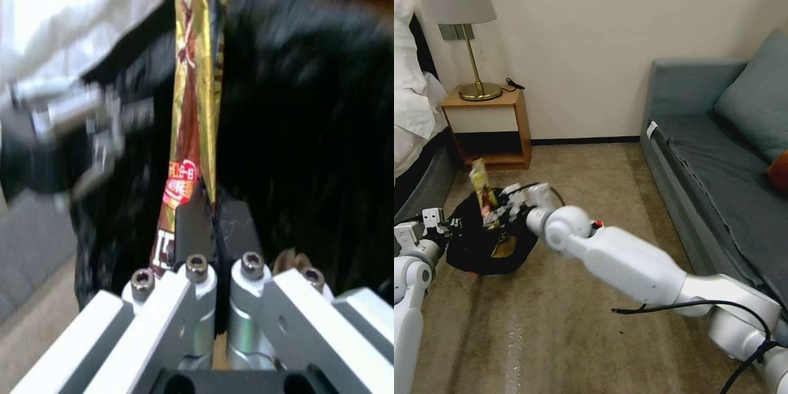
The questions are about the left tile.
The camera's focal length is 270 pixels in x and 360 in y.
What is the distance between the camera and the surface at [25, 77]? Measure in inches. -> Approximately 16 in
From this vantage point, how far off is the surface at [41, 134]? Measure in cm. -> Approximately 16 cm
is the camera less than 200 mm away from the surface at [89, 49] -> Nope
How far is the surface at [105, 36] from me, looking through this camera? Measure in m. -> Approximately 0.46 m
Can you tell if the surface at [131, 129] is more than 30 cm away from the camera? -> Nope
